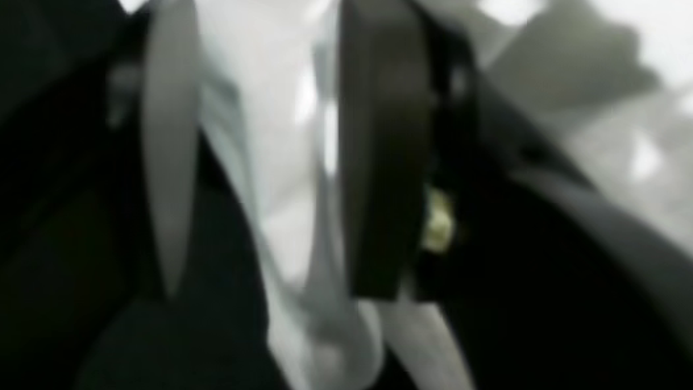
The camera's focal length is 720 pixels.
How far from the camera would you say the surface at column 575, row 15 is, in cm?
Approx. 13.7 cm.

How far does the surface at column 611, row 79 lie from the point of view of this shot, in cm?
Approx. 14.0 cm.

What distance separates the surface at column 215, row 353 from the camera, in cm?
Approx. 24.1 cm.

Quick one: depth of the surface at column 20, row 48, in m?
Approx. 0.221 m.

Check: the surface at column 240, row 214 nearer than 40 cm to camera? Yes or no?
Yes.

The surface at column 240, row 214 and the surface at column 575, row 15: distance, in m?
Approx. 0.112 m.

